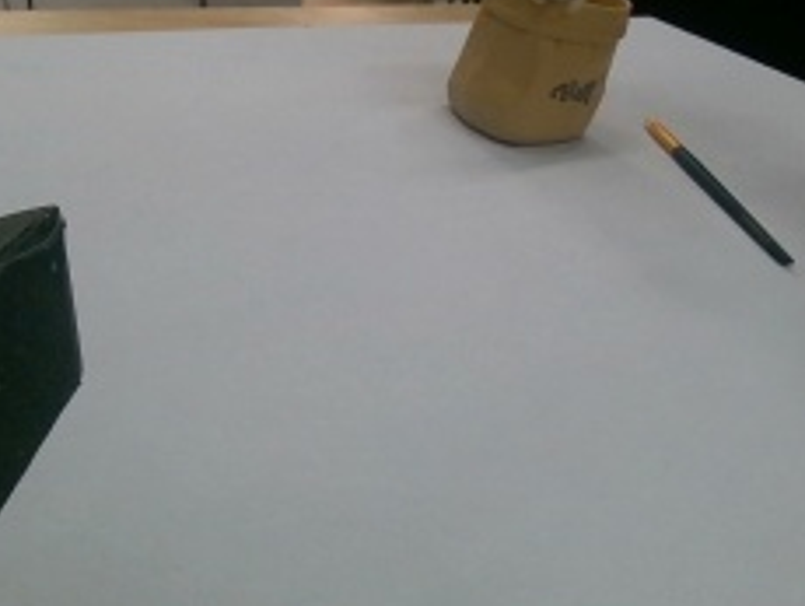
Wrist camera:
Q1. In relation to the tan pouch-shaped cup at column 526, row 82, is the pencil at column 656, row 127 right or left in the image?
A1. right

Q2. Is the tan pouch-shaped cup at column 526, row 82 wider than 30 mm in width?
A2. Yes.

